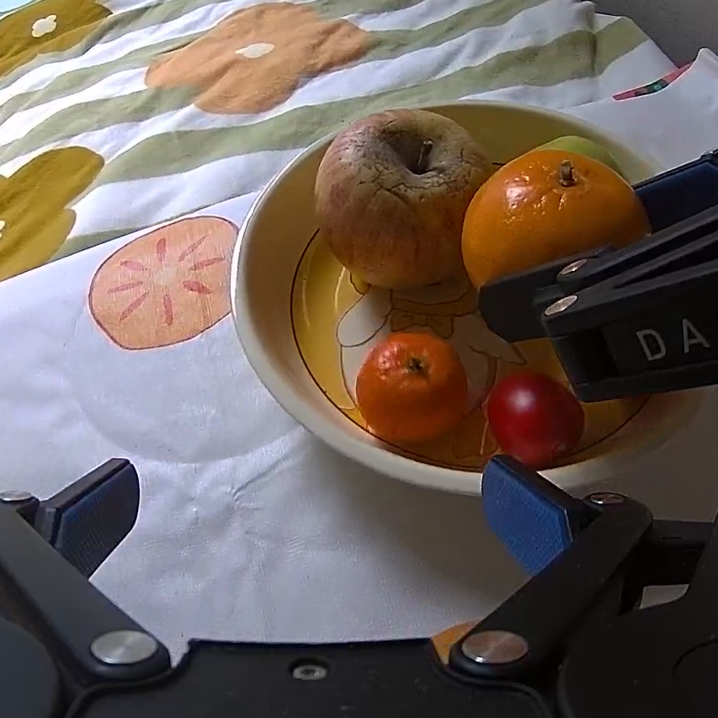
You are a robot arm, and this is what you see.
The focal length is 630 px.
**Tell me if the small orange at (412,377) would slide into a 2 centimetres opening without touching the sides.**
No

